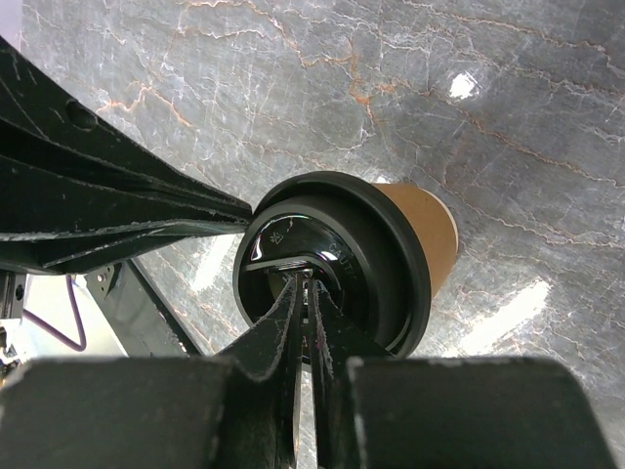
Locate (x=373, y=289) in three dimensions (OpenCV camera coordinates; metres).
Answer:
(0.021, 0.019, 0.130)

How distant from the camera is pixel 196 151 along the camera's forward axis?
0.33m

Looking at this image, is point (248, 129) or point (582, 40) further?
point (248, 129)

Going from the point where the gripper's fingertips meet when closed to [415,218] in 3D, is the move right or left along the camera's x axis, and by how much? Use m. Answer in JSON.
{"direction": "right", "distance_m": 0.044}

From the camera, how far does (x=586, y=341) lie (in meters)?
0.19

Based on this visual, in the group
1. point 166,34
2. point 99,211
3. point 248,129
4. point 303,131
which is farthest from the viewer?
point 166,34

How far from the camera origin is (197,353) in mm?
403

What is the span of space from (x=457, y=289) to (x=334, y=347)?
0.16m

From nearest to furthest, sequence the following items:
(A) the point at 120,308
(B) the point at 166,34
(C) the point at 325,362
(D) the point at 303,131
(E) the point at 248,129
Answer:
(C) the point at 325,362 → (D) the point at 303,131 → (E) the point at 248,129 → (B) the point at 166,34 → (A) the point at 120,308

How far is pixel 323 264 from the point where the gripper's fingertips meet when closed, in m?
0.01

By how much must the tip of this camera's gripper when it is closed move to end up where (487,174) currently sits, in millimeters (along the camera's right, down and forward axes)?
(94, -52, 49)

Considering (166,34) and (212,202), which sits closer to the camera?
(212,202)

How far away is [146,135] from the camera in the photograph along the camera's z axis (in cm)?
37.4

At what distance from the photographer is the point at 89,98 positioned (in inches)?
16.83

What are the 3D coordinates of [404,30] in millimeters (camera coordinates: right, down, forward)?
(51, -112, 207)

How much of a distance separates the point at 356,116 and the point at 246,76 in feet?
0.33

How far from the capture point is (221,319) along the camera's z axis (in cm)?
36.2

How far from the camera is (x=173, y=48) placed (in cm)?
32.4

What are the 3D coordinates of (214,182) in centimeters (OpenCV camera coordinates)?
(-8.3, -4.6, 32.8)

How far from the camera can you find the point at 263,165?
11.39 inches

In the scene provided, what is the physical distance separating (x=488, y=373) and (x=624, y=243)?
185 millimetres

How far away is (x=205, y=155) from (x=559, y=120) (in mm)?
255

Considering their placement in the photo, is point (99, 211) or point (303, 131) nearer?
point (99, 211)

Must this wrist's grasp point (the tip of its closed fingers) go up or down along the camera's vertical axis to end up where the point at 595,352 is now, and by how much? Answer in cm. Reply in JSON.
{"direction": "down", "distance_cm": 3.6}

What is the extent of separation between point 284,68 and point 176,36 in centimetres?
12.4

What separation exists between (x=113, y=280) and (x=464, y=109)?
441 mm

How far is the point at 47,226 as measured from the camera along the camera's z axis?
100 mm
